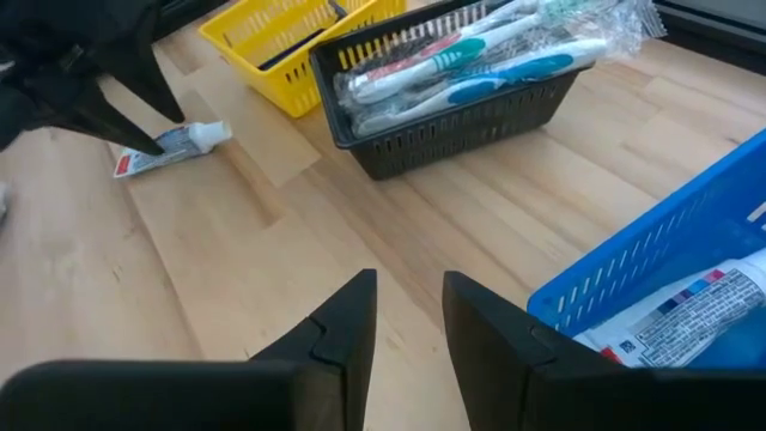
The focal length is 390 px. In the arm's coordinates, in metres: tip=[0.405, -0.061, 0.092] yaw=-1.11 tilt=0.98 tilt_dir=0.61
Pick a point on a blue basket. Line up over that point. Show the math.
Blue basket: at (700, 229)
Where the gripper would land: (445, 372)
Error right in the image ≈ 0.134 m
Error up in the image ≈ 0.059 m
Image right, in the arm's axes = (cos(yaw), sin(yaw)) = (cos(-1.11), sin(-1.11)) = (0.445, -0.896)
Image up, in the arm's axes = (-sin(yaw), cos(yaw)) = (0.896, 0.445)
Move = error right × image right + error up × image up = 0.134 × (0.445, -0.896) + 0.059 × (0.896, 0.445) = (0.112, -0.094) m
Goal = tip + move = (0.405, -0.061) + (0.112, -0.094) = (0.517, -0.155) m
Length of the move = √(0.112² + (-0.094)²) = 0.146 m
Lined up to begin with (within 0.02 m)? 0.146 ≥ 0.02, so no
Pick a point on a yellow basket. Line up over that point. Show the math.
Yellow basket: at (259, 28)
Where the gripper would land: (445, 372)
Error right in the image ≈ -0.139 m
Error up in the image ≈ 0.297 m
Image right, in the arm's axes = (cos(yaw), sin(yaw)) = (cos(-1.11), sin(-1.11)) = (0.445, -0.896)
Image up, in the arm's axes = (-sin(yaw), cos(yaw)) = (0.896, 0.445)
Move = error right × image right + error up × image up = -0.139 × (0.445, -0.896) + 0.297 × (0.896, 0.445) = (0.204, 0.257) m
Goal = tip + move = (0.405, -0.061) + (0.204, 0.257) = (0.609, 0.196) m
Length of the move = √(0.204² + 0.257²) = 0.328 m
Lined up to begin with (within 0.02 m)? 0.328 ≥ 0.02, so no
